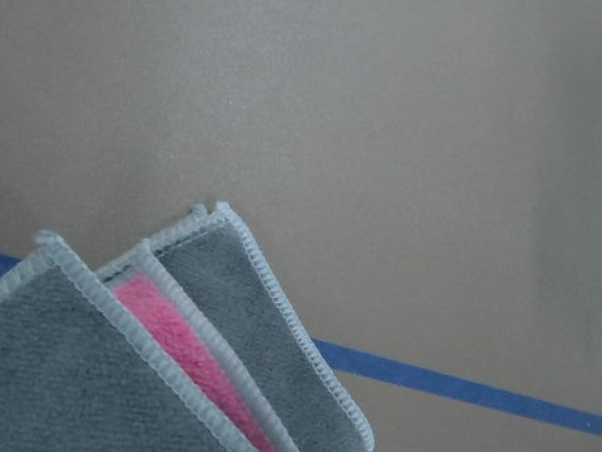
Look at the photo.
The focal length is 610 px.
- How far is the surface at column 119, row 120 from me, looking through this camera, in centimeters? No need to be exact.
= 23
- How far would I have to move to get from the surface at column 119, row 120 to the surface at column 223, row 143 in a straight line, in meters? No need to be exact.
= 0.04
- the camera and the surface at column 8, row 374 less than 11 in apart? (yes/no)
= Yes.
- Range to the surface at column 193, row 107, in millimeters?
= 245
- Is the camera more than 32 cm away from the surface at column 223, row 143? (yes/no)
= No.
